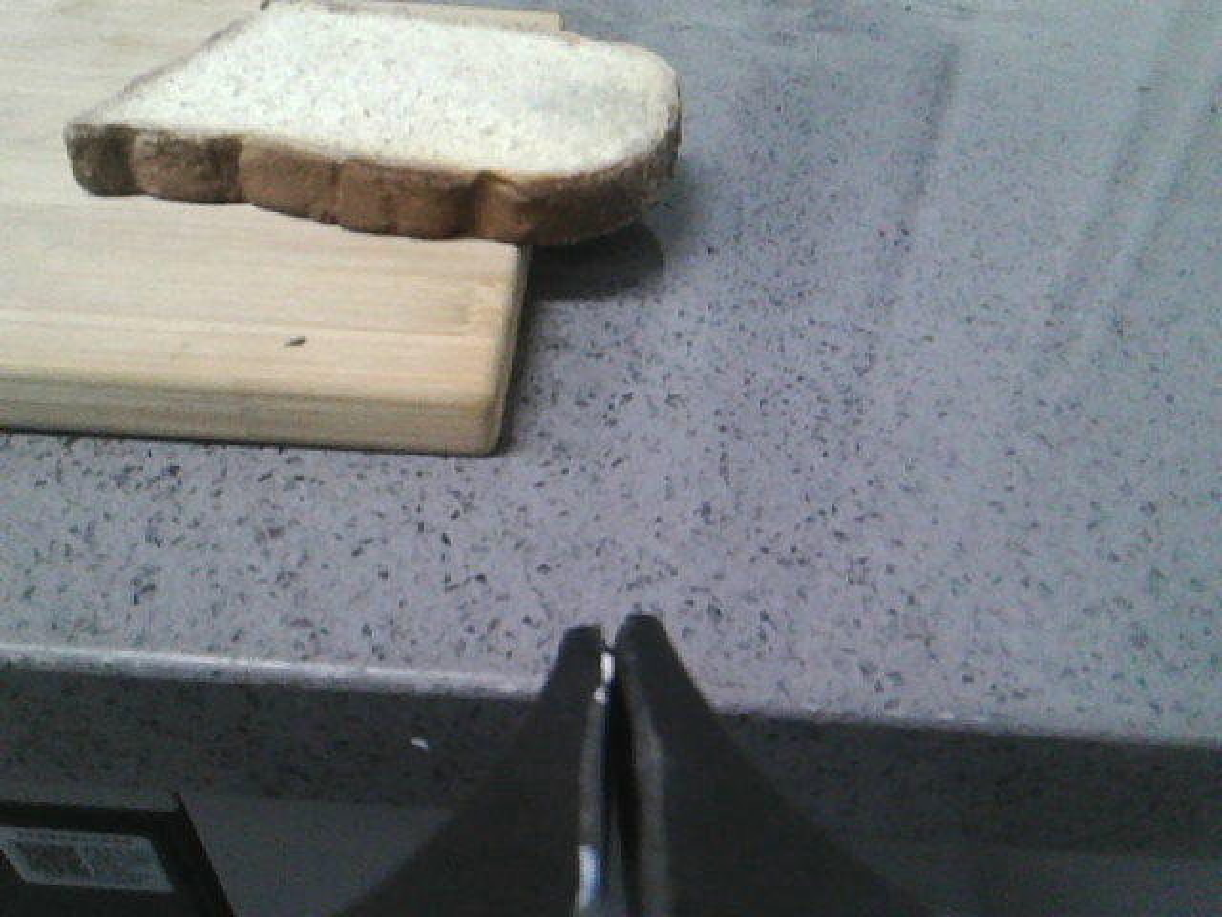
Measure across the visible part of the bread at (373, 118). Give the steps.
Real span ≈ 14.4 cm
Edge pixels: (108, 100), (679, 139)
Apparent span = √((679 − 108)² + (139 − 100)²) = 572 px
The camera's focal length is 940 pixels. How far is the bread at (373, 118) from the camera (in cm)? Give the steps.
Depth = focal length × real span / apparent span = 940 × 14.4 / 572 = 23.7 cm
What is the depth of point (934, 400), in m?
0.22
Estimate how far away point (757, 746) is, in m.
0.16
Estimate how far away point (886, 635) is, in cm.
16.4
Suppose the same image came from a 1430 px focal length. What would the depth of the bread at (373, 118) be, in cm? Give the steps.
Depth = focal length × real span / apparent span = 1430 × 14.4 / 572 = 36.0 cm
